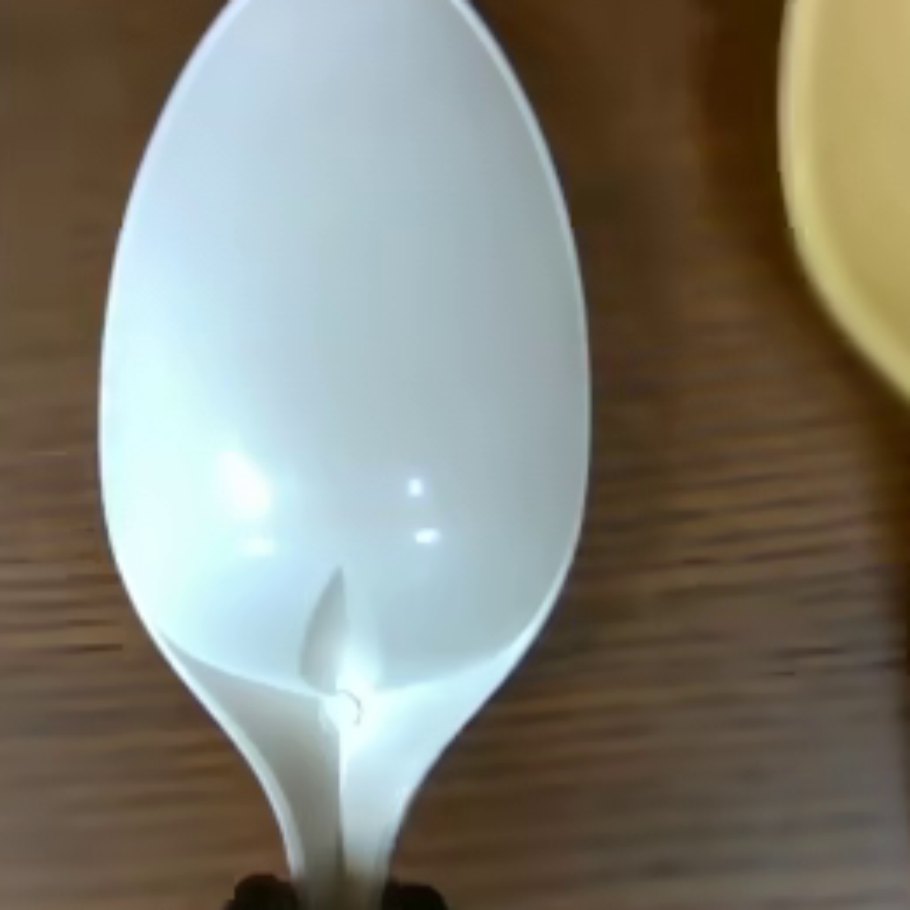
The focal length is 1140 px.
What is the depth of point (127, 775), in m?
0.108
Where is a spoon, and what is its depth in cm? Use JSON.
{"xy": [341, 386], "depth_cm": 9.0}
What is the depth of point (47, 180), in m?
0.098
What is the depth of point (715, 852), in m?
0.107
